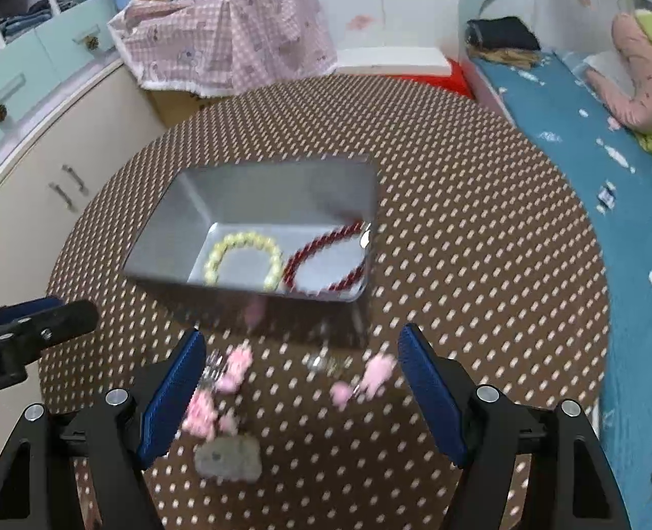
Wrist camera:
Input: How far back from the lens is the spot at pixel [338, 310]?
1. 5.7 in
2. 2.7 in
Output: 1
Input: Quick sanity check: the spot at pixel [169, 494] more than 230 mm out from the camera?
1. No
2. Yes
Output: 1
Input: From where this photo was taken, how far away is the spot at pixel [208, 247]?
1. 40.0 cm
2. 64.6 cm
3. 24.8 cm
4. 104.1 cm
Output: 3
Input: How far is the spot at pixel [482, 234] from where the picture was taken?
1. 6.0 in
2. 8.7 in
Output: 2
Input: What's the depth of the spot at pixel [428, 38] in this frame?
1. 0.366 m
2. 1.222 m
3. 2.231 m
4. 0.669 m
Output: 2
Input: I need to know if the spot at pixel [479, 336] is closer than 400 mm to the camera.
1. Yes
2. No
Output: 1
